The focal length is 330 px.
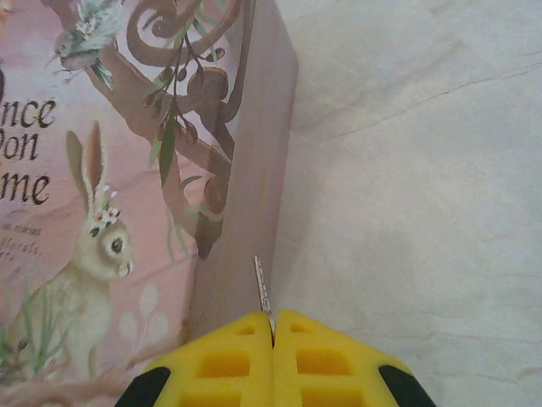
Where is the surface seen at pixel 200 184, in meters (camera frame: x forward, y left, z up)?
(0.100, 0.020, 0.006)

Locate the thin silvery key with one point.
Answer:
(262, 287)

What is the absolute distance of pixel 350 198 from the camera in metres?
0.17

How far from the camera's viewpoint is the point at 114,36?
4.50 inches

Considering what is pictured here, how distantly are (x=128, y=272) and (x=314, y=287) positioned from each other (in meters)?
0.10

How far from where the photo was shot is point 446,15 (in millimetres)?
164

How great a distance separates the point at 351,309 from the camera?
15.9 cm

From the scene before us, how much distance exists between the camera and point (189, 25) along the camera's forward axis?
108mm

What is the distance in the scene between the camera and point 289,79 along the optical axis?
6.71 inches

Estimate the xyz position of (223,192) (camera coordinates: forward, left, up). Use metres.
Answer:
(0.109, 0.014, 0.004)

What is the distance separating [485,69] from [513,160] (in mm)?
45

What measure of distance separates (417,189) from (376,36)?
84 millimetres

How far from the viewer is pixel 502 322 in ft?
0.46

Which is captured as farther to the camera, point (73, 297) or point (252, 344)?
point (73, 297)

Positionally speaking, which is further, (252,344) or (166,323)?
(166,323)

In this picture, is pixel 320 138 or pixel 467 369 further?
pixel 320 138

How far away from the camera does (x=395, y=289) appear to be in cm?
15.5

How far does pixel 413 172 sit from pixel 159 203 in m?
0.12
